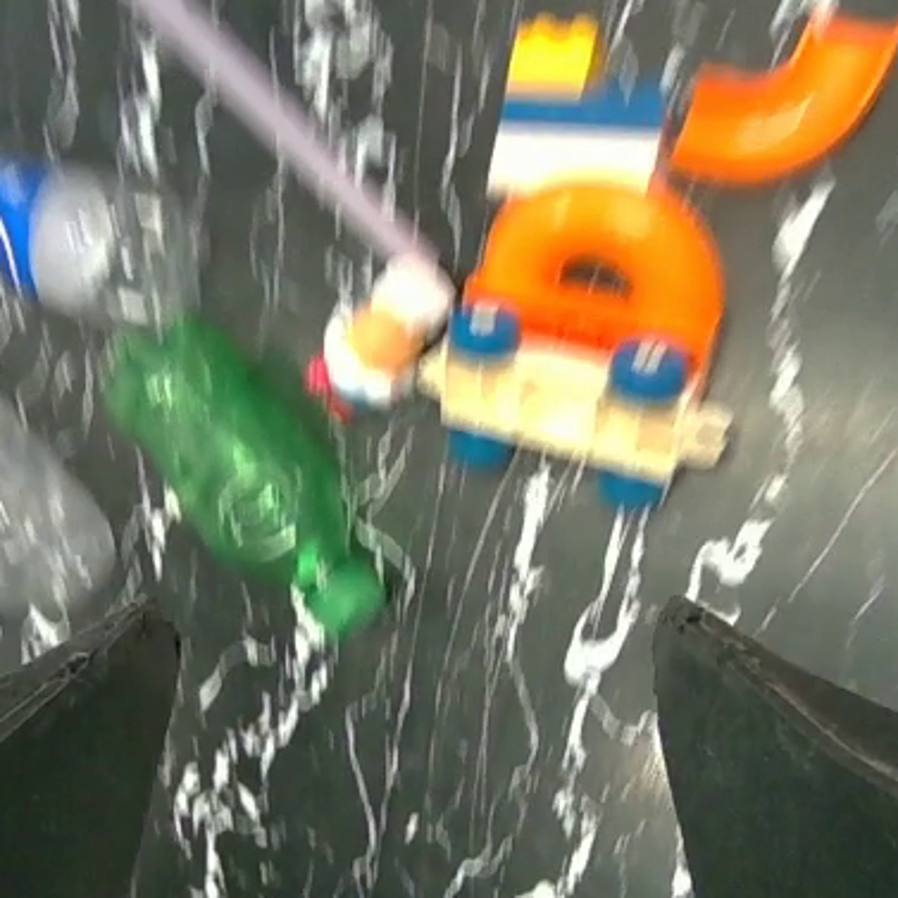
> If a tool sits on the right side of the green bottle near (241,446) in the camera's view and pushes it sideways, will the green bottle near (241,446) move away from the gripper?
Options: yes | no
yes
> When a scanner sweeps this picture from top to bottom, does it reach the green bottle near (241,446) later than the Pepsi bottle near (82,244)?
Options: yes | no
yes
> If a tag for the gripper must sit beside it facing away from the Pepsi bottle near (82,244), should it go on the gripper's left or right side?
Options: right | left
right
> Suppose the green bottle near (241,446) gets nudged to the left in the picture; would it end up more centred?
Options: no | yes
no
